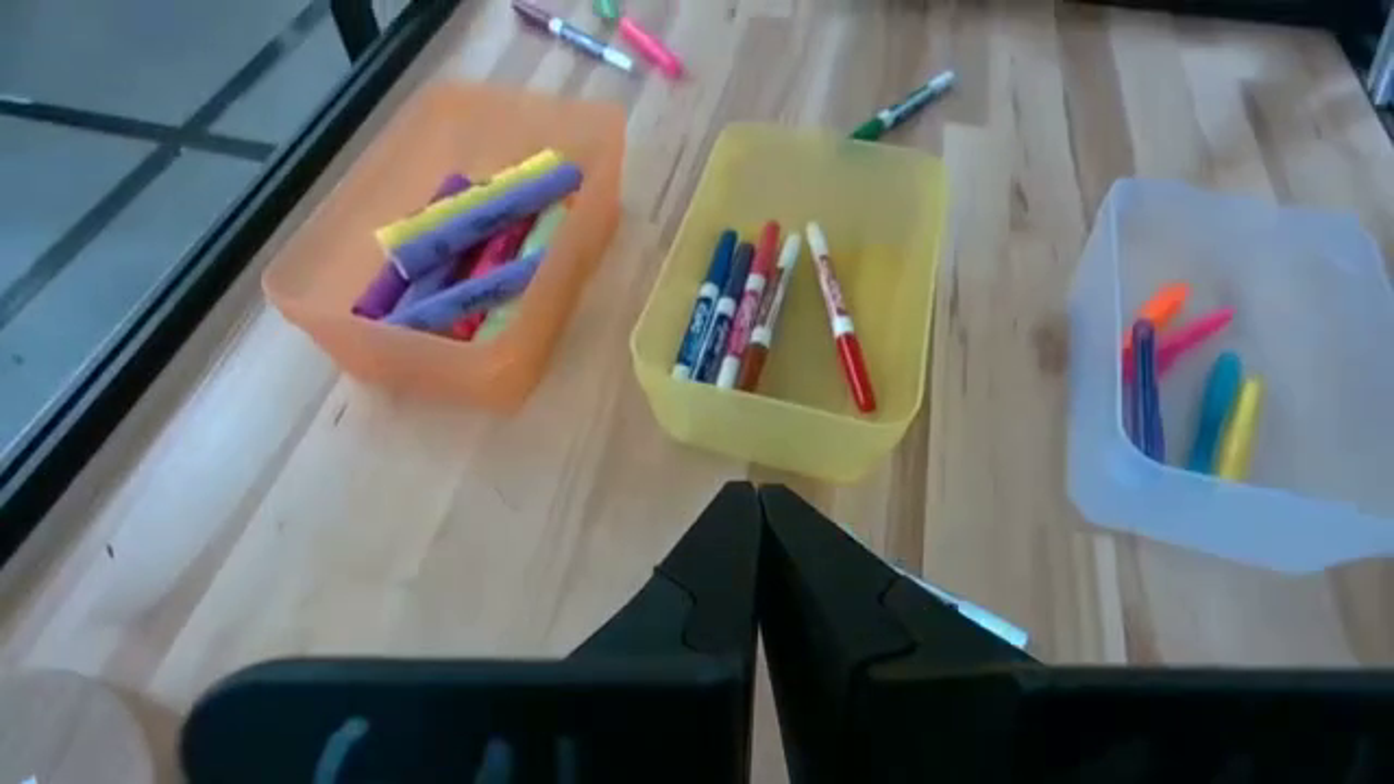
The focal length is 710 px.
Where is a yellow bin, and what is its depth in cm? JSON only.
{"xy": [787, 175], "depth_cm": 41.5}
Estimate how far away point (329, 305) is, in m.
0.373
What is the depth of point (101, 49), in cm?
217.5
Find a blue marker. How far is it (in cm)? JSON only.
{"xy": [689, 351], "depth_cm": 37.7}
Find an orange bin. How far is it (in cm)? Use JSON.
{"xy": [467, 129], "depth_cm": 44.1}
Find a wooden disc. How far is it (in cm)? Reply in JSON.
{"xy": [70, 730], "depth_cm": 25.1}
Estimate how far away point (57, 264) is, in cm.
166.2
